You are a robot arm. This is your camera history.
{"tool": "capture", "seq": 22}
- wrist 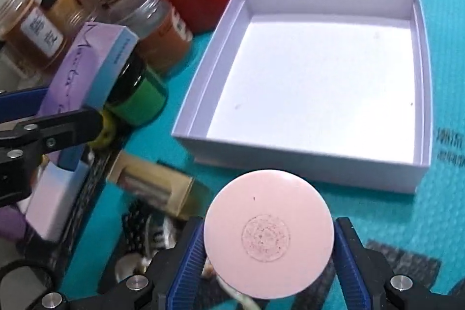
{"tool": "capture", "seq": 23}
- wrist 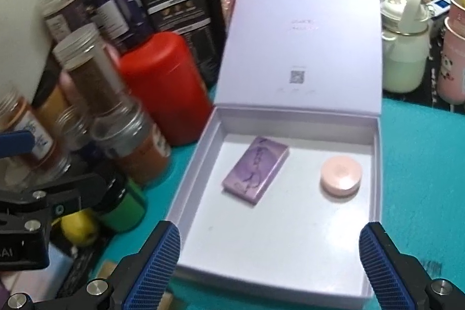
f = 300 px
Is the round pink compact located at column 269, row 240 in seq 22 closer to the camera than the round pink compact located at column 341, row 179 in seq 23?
Yes
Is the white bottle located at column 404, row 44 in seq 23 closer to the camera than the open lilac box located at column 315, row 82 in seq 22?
No
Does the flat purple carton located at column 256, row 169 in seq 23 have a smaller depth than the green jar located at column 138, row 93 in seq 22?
No
